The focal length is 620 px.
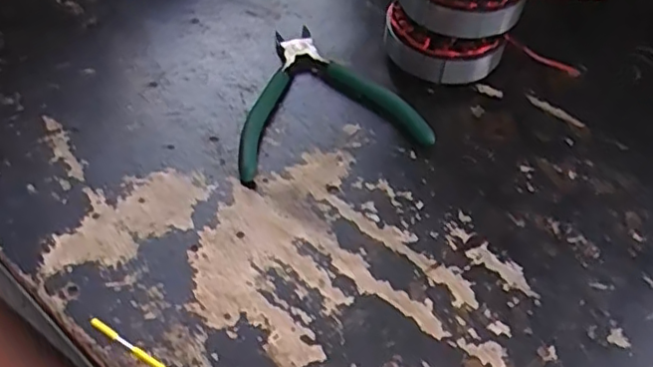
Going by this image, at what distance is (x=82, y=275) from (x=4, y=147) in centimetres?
12.5

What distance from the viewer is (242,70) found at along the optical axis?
466mm

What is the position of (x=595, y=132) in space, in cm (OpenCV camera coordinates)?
(18.8, -3.6, 43.3)

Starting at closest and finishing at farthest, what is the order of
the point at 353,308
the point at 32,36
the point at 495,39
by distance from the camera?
the point at 353,308
the point at 495,39
the point at 32,36

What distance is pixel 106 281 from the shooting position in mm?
348

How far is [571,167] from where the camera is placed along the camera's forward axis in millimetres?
413

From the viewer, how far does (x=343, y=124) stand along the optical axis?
0.44m

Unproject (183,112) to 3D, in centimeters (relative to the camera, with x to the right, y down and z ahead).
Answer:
(-10.0, -5.0, 43.6)

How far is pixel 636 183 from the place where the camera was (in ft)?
1.33

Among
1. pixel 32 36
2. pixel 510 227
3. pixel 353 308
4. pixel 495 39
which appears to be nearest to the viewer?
pixel 353 308

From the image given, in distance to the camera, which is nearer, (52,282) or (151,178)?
(52,282)

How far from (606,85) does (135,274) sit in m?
0.36

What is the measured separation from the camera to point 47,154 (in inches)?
15.98

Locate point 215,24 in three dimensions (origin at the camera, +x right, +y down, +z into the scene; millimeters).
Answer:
(-89, -127, 498)

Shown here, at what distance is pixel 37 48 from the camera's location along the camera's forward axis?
18.54 inches

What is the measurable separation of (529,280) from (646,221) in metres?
0.09

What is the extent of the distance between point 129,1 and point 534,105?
340mm

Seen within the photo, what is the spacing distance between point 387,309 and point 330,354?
4.2 cm

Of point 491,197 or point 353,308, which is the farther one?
point 491,197

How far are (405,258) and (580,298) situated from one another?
101 millimetres

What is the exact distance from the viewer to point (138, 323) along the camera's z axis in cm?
33.3

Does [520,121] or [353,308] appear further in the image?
[520,121]

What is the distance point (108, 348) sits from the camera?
1.061ft
